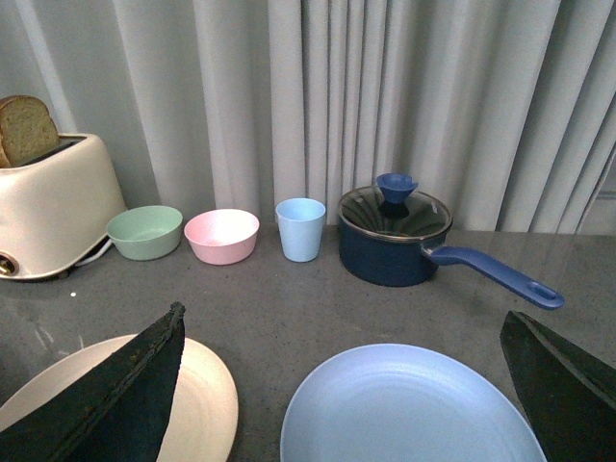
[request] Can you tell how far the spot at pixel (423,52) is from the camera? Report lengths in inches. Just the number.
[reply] 22.4
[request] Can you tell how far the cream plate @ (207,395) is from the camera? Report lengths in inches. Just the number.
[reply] 14.9
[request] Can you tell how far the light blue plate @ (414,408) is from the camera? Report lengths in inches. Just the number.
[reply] 14.9
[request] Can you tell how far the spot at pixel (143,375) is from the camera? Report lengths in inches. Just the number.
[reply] 3.1
